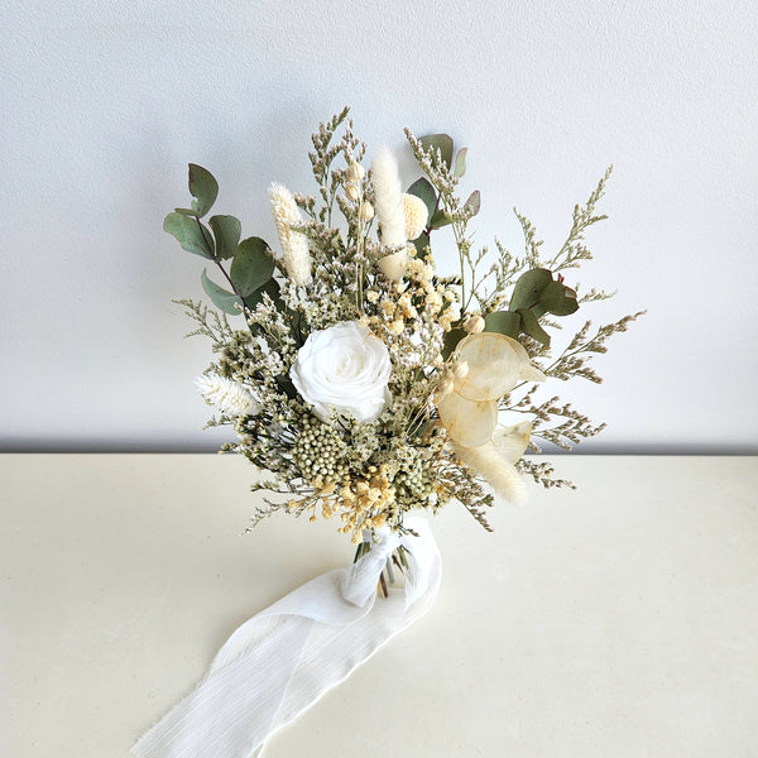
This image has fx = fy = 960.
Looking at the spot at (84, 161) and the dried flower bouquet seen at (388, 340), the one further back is the spot at (84, 161).
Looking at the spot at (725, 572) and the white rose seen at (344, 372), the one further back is the spot at (725, 572).
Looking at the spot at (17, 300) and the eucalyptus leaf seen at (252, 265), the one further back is the spot at (17, 300).
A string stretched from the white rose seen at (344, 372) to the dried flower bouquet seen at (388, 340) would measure 3 cm.
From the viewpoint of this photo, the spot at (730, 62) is 55 cm away.
